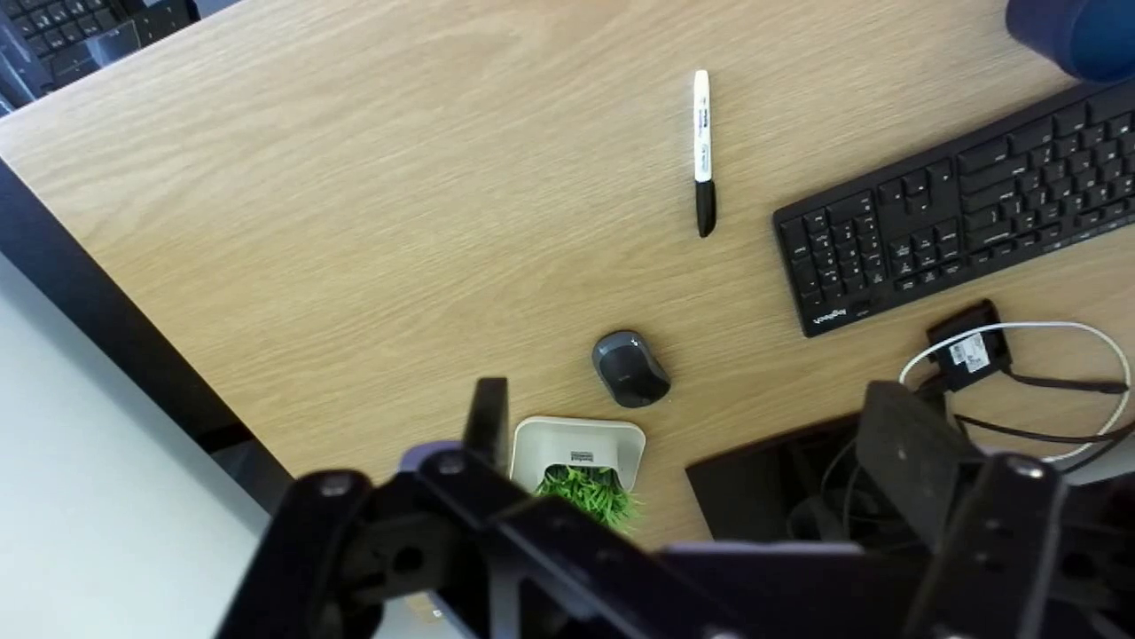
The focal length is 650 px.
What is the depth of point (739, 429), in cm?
72.3
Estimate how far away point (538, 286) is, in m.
0.610
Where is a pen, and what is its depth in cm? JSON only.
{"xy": [703, 147], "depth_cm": 52.8}
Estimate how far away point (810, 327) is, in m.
0.629
